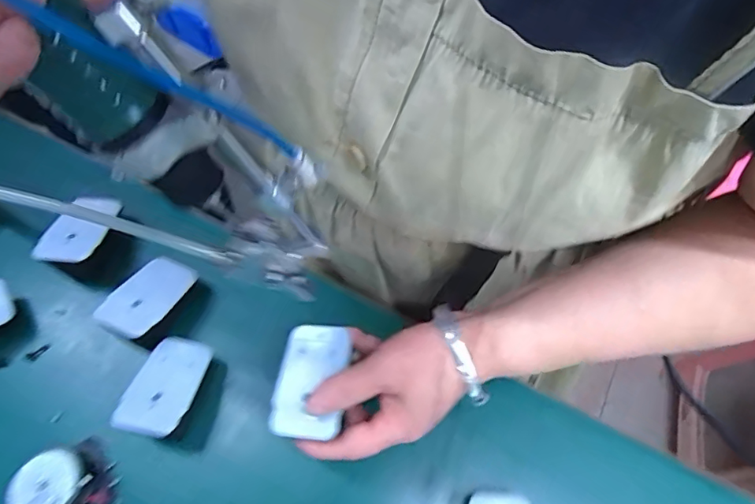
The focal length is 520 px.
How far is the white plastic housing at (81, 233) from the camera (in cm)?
43.3
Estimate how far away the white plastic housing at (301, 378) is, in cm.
33.4
